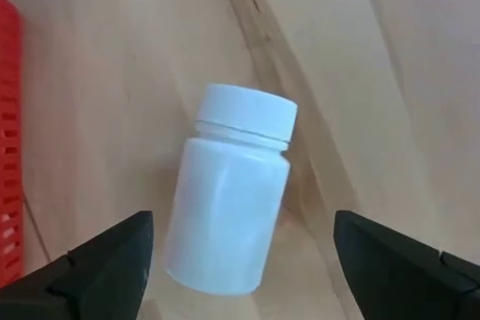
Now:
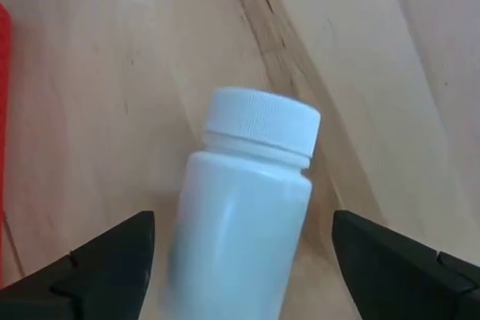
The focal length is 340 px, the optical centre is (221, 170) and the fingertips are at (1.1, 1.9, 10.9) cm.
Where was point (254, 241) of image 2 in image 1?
[242, 211]
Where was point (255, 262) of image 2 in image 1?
[243, 228]
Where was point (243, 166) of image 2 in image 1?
[231, 150]
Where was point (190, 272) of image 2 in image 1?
[189, 237]
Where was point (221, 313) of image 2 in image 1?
[215, 269]
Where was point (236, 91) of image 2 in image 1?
[225, 87]
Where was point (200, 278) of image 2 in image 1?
[198, 242]
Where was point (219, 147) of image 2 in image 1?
[210, 134]
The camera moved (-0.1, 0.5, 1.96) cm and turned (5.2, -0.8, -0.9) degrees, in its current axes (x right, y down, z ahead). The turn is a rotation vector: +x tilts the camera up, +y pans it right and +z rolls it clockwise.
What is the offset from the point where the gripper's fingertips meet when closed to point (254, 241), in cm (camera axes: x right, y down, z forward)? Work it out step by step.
In image 1: (242, 211)
Lens distortion: small
Without the rotation = (242, 211) rotated by (-5.2, 0.8, 0.9) degrees = (246, 243)
Shift in x = 246 - 254 = -8 px, too small to triangulate
Depth ≈ 9.4 cm
Right of the camera = (x - centre x) * depth / focal length = (254 - 221) * 9.4 / 340 = 0.9 cm
Down from the camera = (y - centre y) * depth / focal length = (241 - 170) * 9.4 / 340 = 2.0 cm
Offset = (right, down, depth) - fingertips = (0.9, 2.0, 9.4) - (1.1, 1.9, 10.9) = (-0.2, 0.1, -1.5) cm
Between the fingers? yes
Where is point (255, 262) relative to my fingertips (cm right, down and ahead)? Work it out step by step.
In image 1: (243, 228)
Lens distortion: small
Without the rotation = (243, 228) rotated by (-5.2, 0.8, 0.9) degrees = (247, 261)
Shift in x = 247 - 255 = -8 px, too small to triangulate
Depth ≈ 9.4 cm
Right of the camera = (x - centre x) * depth / focal length = (255 - 221) * 9.4 / 340 = 0.9 cm
Down from the camera = (y - centre y) * depth / focal length = (262 - 170) * 9.4 / 340 = 2.5 cm
Offset = (right, down, depth) - fingertips = (0.9, 2.5, 9.4) - (1.1, 1.9, 10.9) = (-0.2, 0.6, -1.5) cm
Between the fingers? yes
